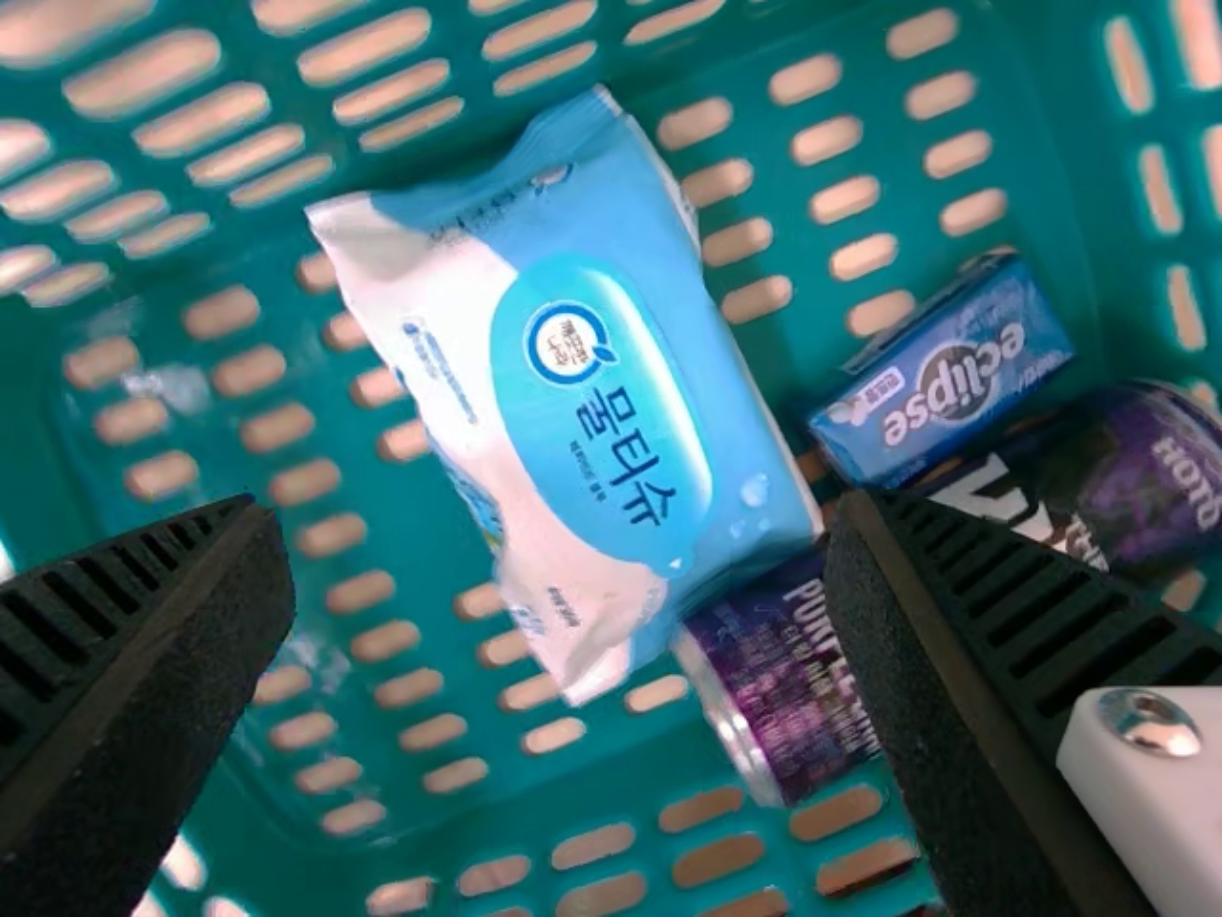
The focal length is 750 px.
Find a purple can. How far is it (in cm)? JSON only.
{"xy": [793, 677], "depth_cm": 18.2}
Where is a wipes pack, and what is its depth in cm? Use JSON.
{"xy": [611, 430], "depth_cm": 18.2}
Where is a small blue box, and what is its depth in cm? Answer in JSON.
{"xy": [949, 373], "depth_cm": 20.8}
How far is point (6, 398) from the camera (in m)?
0.199
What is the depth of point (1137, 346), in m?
0.222
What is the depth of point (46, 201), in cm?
14.4
